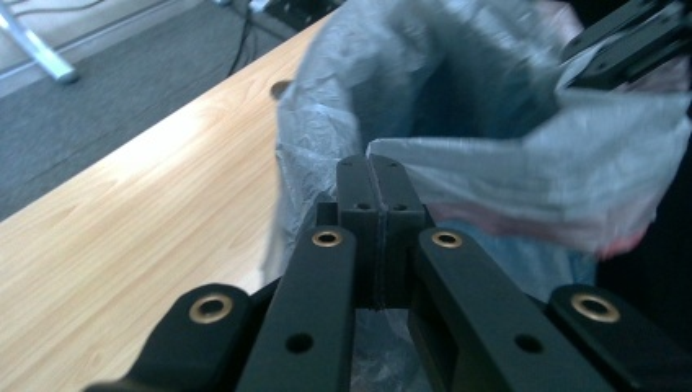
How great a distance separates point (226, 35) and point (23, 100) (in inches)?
31.20

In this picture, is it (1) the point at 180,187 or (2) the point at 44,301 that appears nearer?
(2) the point at 44,301

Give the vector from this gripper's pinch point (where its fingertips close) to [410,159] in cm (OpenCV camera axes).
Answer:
(2.4, -1.2, 5.2)

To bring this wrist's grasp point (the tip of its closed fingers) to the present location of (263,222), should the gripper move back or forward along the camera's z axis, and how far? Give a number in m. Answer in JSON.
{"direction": "forward", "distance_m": 0.313}

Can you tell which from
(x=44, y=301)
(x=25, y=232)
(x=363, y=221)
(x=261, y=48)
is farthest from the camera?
(x=261, y=48)

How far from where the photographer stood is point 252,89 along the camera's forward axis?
535 millimetres

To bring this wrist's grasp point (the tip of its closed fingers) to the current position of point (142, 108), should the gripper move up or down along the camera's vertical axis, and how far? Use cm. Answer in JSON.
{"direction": "up", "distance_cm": 32.0}

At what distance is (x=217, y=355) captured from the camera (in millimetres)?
53

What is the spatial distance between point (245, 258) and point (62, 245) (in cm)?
19.9

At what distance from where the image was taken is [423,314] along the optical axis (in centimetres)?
8.1

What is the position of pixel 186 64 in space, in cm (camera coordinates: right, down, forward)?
(-65.5, -54.2, 145.1)

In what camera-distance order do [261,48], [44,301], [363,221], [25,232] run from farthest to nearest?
[261,48]
[25,232]
[44,301]
[363,221]

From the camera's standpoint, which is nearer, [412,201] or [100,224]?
[412,201]

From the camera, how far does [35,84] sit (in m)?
1.314

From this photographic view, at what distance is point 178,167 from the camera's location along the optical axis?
0.451 metres

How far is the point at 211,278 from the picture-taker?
0.381 metres

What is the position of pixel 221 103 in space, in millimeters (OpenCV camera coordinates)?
(-181, -134, 513)

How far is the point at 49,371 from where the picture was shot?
324 mm

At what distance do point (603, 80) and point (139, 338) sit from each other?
0.416 meters

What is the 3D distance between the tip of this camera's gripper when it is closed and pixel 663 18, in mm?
156

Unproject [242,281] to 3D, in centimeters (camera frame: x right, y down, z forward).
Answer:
(-11.2, 9.2, 38.2)

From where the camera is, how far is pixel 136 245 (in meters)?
0.392

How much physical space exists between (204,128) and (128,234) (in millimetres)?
171

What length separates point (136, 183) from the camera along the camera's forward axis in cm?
43.3

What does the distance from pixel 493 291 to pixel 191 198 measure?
425 millimetres

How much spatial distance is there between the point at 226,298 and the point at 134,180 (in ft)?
1.451
